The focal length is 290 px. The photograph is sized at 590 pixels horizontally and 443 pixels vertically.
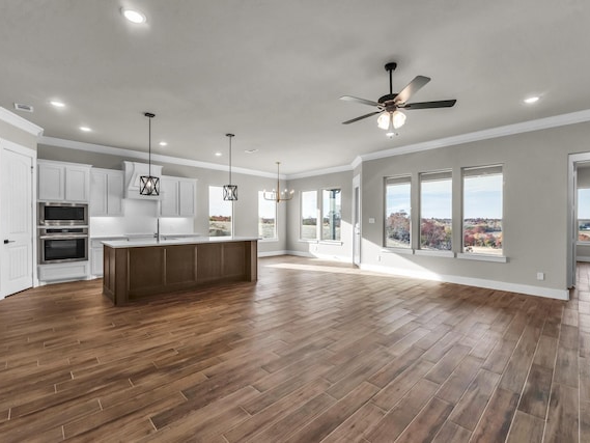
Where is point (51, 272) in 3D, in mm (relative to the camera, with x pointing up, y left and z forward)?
(-981, 4706, 5643)

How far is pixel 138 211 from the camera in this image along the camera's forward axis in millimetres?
7086

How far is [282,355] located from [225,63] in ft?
9.95

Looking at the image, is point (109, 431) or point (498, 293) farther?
point (498, 293)

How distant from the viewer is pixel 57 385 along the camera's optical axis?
223 cm

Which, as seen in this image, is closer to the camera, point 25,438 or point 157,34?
point 25,438

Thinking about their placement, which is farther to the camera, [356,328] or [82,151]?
[82,151]

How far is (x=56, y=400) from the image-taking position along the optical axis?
6.69ft

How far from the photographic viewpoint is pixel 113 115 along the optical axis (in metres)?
4.66

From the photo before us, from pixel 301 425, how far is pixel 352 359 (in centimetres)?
99

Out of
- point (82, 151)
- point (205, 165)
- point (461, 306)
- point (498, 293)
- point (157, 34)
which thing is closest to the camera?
point (157, 34)

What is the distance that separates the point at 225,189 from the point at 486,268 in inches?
208

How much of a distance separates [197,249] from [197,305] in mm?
1385

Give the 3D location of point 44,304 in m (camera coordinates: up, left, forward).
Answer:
(-1.23, 3.72, 4.33)

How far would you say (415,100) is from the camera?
4.03 m

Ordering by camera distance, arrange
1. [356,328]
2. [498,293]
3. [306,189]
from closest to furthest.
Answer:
[356,328], [498,293], [306,189]

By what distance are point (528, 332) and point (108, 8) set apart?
5191 mm

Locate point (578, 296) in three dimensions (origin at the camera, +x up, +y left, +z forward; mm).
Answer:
(-1248, -4728, 4900)

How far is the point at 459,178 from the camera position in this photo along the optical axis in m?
5.88

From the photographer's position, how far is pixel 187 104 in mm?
4204

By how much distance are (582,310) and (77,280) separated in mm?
8742

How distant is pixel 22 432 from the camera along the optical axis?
5.69ft

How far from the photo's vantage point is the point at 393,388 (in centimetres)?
223
